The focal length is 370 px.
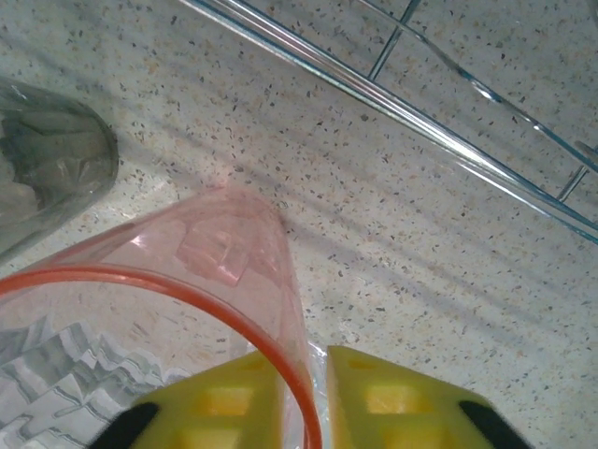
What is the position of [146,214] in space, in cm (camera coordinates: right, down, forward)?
(-8.5, -0.8, 20.1)

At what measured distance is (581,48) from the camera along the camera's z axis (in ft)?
0.584

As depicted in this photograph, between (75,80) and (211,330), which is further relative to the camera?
(211,330)

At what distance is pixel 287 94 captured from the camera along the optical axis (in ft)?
0.604

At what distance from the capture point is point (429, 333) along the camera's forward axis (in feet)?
0.733

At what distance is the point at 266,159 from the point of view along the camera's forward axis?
193mm

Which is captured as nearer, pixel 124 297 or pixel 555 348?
pixel 124 297

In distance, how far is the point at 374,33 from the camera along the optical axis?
17.6 centimetres

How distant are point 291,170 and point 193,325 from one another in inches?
4.34

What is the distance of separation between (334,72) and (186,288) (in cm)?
15.1

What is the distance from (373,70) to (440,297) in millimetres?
133

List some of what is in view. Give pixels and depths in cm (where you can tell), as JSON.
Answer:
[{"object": "red-pink cup", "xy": [215, 271]}, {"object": "smoky dark cup", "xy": [56, 168], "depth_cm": 13.6}]

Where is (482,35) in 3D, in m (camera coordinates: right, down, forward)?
(0.089, -0.094, 0.176)

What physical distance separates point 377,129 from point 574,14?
0.106 meters

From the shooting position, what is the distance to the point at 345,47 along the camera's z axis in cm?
17.8

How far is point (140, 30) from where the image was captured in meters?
0.175

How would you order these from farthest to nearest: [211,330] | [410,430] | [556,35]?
[211,330], [556,35], [410,430]

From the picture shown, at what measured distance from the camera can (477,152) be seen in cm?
19.2
